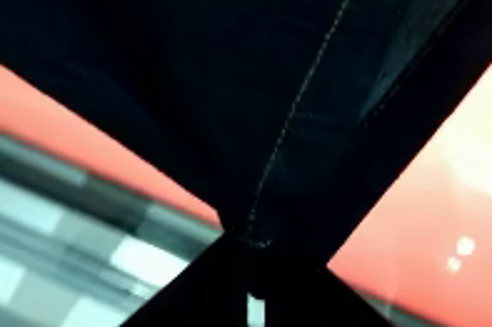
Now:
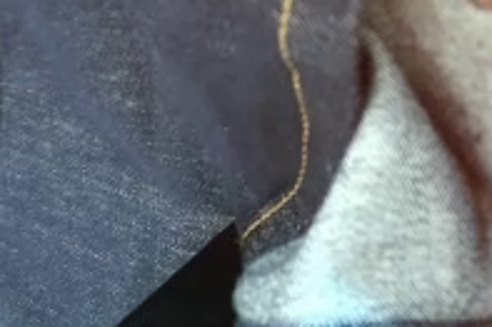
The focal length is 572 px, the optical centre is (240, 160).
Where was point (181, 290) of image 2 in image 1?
on the gripper
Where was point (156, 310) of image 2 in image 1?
on the gripper
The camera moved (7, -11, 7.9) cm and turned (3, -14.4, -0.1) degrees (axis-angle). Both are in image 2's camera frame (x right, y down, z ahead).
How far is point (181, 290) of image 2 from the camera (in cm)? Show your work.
Same point in image 1: it moves with the camera, so can't triangulate
Estimated depth ≈ 11.7 cm
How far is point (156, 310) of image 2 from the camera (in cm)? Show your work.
Same point in image 1: it moves with the camera, so can't triangulate
Estimated depth ≈ 10.9 cm
